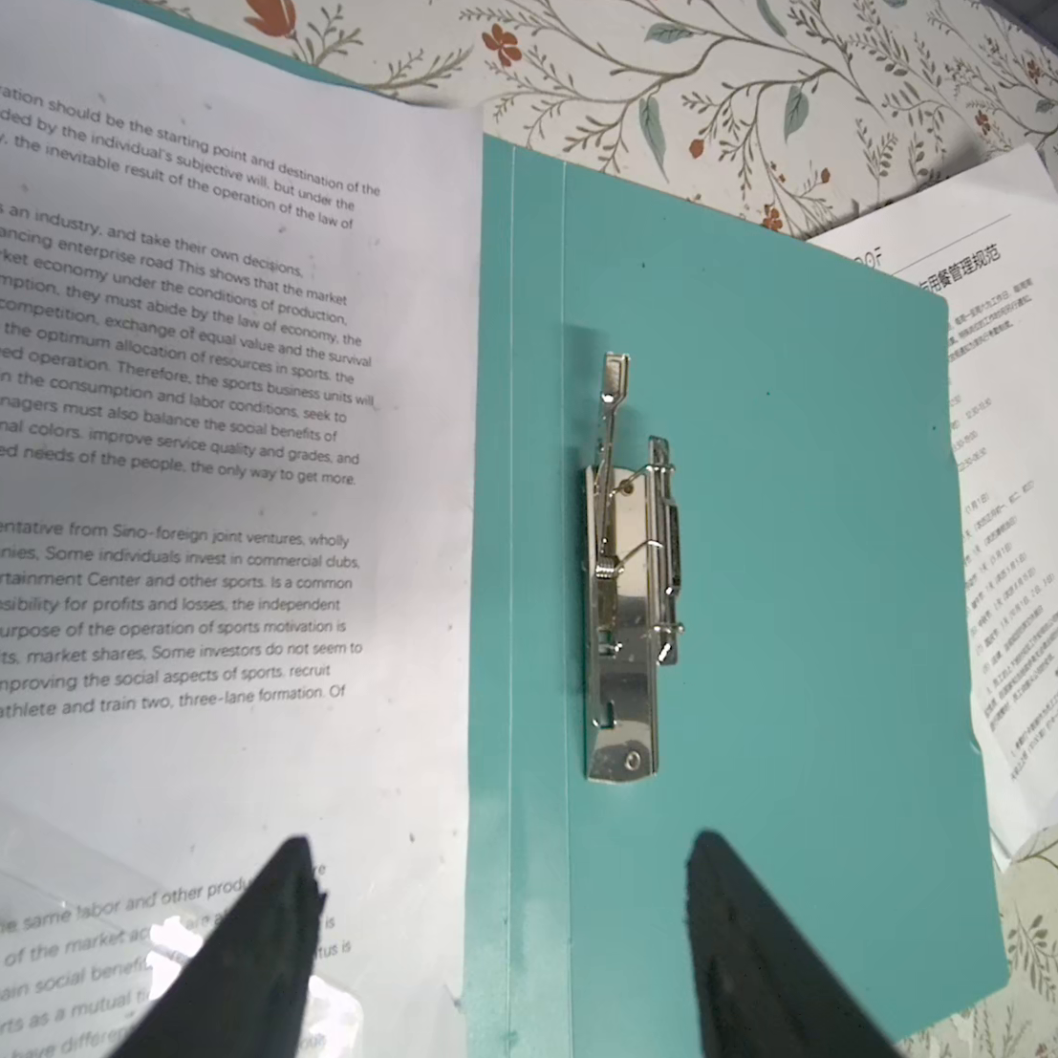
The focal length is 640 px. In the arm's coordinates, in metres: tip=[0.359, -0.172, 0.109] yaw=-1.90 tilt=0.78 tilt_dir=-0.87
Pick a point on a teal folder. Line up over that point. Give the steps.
Teal folder: at (788, 350)
Spot straight below the gripper: (338, 765)
Offset right in the picture ≈ 0.189 m
Offset up in the picture ≈ 0.145 m
Picture right, in the arm's axes = (cos(yaw), sin(yaw)) = (cos(-1.90), sin(-1.90)) = (-0.323, -0.946)
Picture up, in the arm's axes = (-sin(yaw), cos(yaw)) = (0.946, -0.323)
Move = offset right × picture right + offset up × picture up = 0.189 × (-0.323, -0.946) + 0.145 × (0.946, -0.323) = (0.076, -0.226) m
Target = tip + move = (0.359, -0.172) + (0.076, -0.226) = (0.435, -0.398) m
Distance to move = √(0.076² + (-0.226)²) = 0.238 m
Lined up before the move (within 0.02 m)? 0.238 ≥ 0.02, so no
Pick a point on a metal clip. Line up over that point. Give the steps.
Metal clip: at (636, 577)
Spot straight below the gripper: (338, 765)
Offset right in the picture ≈ 0.091 m
Offset up in the picture ≈ 0.049 m
Picture right, in the arm's axes = (cos(yaw), sin(yaw)) = (cos(-1.90), sin(-1.90)) = (-0.323, -0.946)
Picture up, in the arm's axes = (-sin(yaw), cos(yaw)) = (0.946, -0.323)
Move = offset right × picture right + offset up × picture up = 0.091 × (-0.323, -0.946) + 0.049 × (0.946, -0.323) = (0.017, -0.102) m
Target = tip + move = (0.359, -0.172) + (0.017, -0.102) = (0.376, -0.274) m
Distance to move = √(0.017² + (-0.102)²) = 0.103 m
Lined up before the move (within 0.02 m)? 0.103 ≥ 0.02, so no
